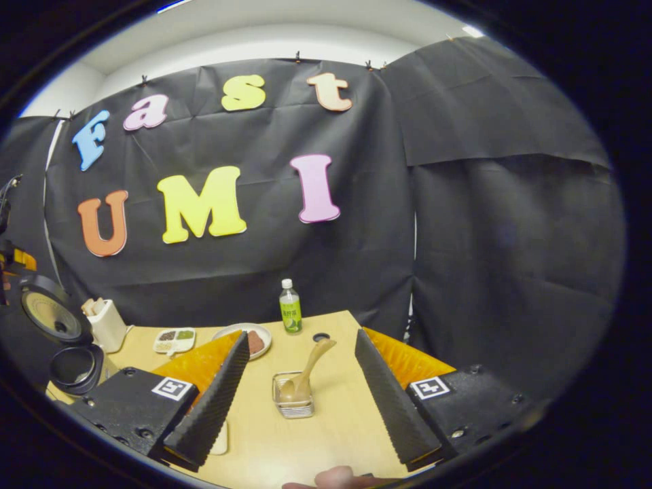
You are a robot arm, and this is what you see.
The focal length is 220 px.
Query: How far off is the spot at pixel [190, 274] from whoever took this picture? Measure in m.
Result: Maybe 0.729m.
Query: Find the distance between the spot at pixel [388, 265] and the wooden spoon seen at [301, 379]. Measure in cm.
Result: Estimated: 73.0cm.
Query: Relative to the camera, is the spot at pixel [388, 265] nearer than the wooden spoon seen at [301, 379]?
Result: No.
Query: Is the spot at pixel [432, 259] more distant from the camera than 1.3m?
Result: No.
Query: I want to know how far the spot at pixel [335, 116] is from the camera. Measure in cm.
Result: About 83.5cm from the camera.
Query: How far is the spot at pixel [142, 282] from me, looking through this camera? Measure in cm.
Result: The depth is 65.2cm.
